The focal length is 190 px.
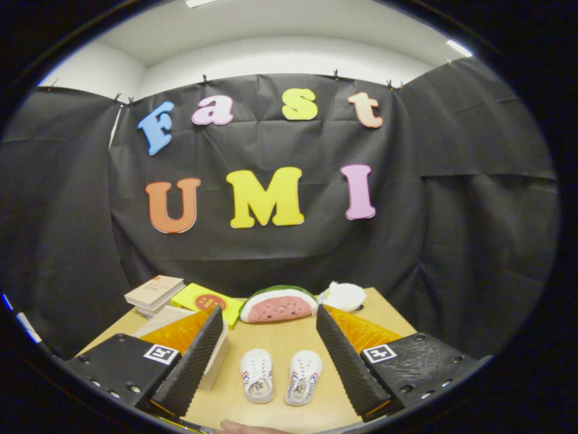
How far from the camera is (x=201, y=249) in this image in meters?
0.868

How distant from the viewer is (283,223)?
888mm

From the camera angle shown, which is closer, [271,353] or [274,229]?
[271,353]

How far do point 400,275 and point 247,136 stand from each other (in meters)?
1.153

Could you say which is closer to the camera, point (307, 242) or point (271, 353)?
point (271, 353)

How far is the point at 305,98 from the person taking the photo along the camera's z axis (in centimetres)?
83.6

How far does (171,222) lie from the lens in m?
0.850

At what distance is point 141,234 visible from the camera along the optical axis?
81.9 cm

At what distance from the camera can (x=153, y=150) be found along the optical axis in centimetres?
82.5

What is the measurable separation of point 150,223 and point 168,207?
5.92 inches

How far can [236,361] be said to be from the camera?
387 mm

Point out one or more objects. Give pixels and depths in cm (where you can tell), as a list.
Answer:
- worktop (270, 346): 46.8 cm
- pale storage box (214, 361)

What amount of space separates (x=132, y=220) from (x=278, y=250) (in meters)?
0.823

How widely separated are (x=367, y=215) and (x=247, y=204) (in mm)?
576

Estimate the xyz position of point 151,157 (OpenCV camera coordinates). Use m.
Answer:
(-0.757, -0.394, 0.830)

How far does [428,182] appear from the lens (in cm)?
80.9

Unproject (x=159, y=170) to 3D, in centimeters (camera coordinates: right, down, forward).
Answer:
(-68.8, -29.5, 84.1)
